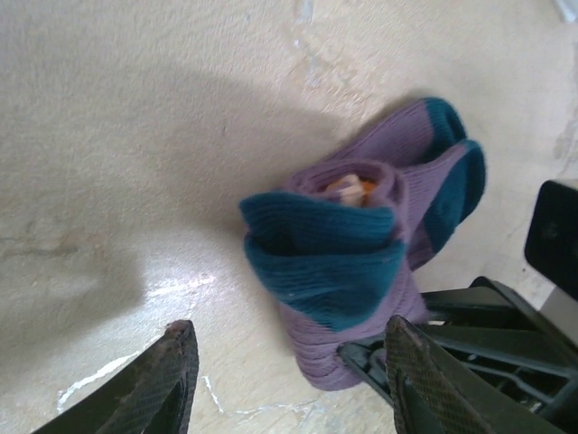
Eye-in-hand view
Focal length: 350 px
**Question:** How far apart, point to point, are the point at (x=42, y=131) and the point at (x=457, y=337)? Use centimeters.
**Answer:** about 14.7 centimeters

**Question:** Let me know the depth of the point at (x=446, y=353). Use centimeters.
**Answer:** about 7.0 centimeters

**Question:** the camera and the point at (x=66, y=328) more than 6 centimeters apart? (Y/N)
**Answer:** Y

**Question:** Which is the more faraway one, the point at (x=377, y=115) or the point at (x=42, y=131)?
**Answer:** the point at (x=377, y=115)

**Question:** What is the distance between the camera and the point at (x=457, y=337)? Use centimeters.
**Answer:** about 13.2 centimeters

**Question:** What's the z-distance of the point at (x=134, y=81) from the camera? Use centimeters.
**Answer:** about 9.1 centimeters

